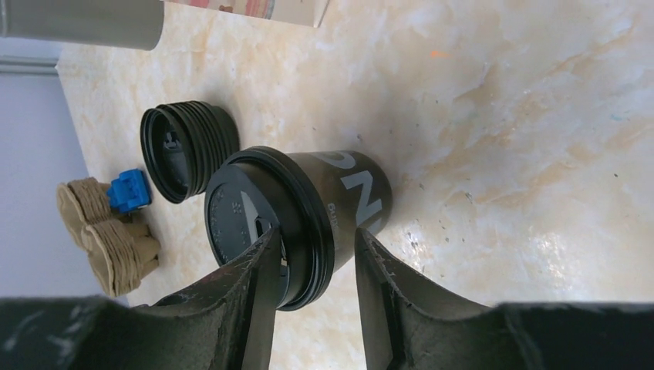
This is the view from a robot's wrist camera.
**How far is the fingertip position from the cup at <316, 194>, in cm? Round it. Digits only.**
2

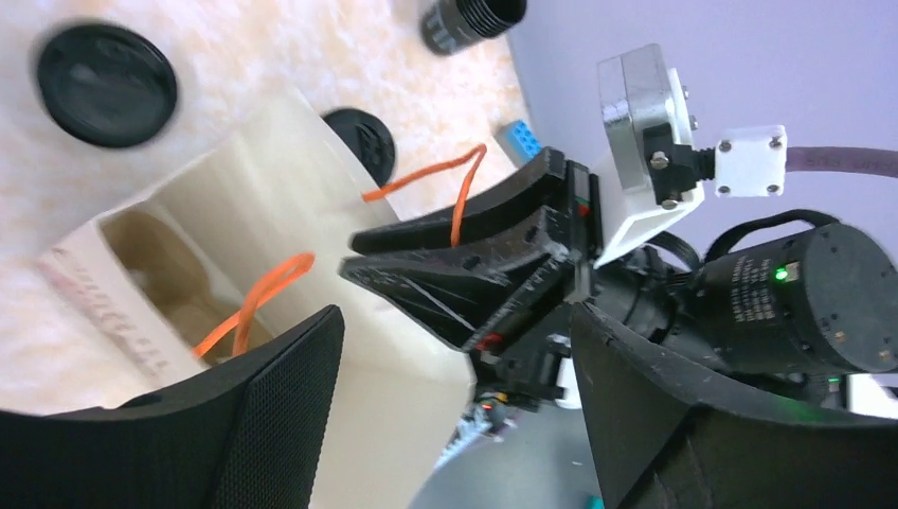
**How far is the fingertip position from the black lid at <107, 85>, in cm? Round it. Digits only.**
39

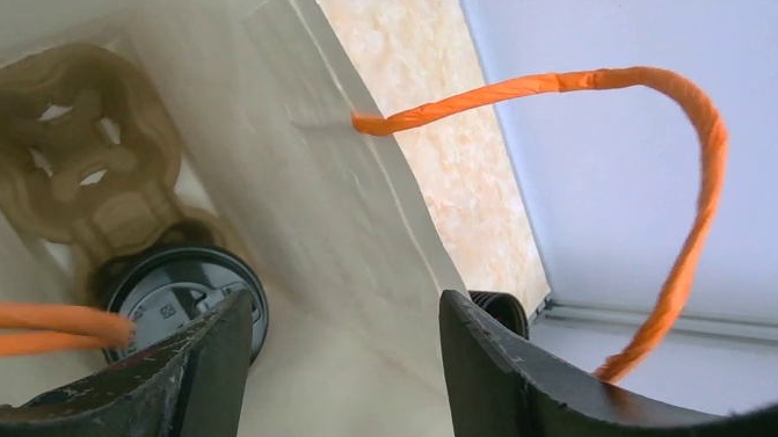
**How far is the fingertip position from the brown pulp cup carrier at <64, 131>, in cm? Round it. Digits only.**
22

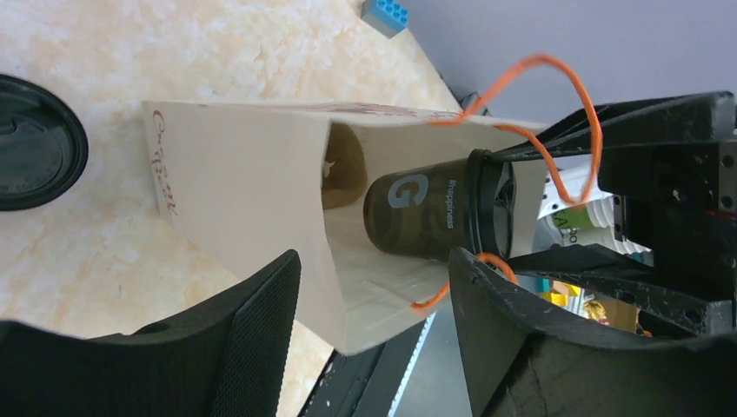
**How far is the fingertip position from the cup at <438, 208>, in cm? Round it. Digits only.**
12

